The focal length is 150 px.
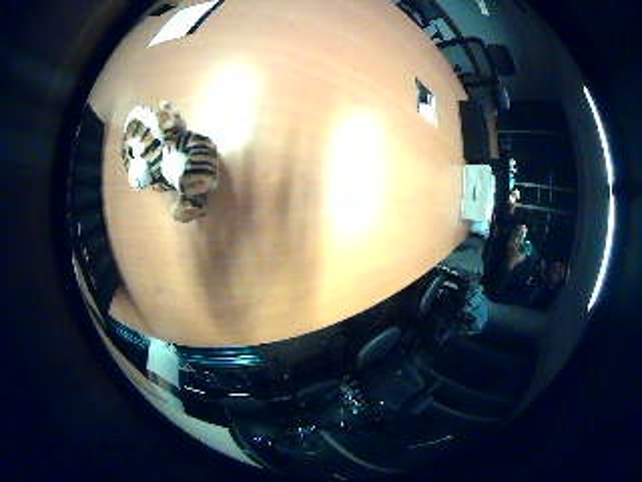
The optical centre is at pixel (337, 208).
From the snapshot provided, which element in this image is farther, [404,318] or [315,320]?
[404,318]

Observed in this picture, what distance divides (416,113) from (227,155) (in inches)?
20.13

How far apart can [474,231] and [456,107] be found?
95.1 cm

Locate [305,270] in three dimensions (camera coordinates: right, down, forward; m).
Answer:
(-0.063, 0.121, 0.269)

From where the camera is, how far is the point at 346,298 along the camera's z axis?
1.098ft

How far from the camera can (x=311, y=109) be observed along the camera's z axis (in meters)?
0.233

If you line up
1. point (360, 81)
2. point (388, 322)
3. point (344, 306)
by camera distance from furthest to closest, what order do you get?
point (388, 322) → point (344, 306) → point (360, 81)

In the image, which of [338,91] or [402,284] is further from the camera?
[402,284]

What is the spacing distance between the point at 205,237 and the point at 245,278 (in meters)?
0.092

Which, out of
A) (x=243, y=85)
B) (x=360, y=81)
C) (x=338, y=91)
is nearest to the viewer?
(x=243, y=85)

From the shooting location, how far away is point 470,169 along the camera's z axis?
0.695 meters

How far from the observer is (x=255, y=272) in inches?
8.61

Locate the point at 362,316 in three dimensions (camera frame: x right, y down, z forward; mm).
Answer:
(265, 1252, 1457)

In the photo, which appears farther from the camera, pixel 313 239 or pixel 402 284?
pixel 402 284

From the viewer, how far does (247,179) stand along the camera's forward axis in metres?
0.198

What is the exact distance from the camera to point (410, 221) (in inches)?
17.08

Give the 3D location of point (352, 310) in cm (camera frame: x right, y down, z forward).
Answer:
(3.6, 28.0, 35.3)

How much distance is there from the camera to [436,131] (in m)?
0.482

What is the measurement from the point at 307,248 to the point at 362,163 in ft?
0.654

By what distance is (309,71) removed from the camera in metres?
0.216

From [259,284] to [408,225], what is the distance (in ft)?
1.355

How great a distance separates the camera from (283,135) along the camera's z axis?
0.710 feet

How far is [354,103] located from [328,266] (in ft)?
1.120
